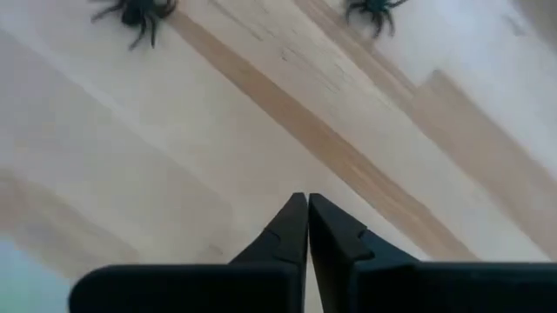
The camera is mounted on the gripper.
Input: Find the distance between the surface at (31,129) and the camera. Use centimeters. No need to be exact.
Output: 12 centimeters
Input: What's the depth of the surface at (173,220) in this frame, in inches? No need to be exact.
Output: 5 inches
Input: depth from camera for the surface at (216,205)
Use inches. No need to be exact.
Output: 5 inches
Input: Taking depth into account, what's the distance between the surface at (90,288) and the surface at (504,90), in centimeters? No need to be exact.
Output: 17 centimeters
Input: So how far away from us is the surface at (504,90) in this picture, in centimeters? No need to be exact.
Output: 14 centimeters
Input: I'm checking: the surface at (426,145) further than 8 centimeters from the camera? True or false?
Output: True
